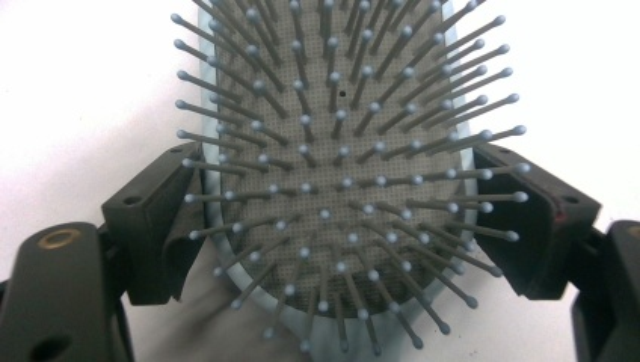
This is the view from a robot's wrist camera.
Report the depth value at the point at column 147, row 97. 10.3 centimetres
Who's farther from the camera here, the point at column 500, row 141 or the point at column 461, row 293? the point at column 500, row 141
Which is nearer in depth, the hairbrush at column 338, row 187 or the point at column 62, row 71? the hairbrush at column 338, row 187
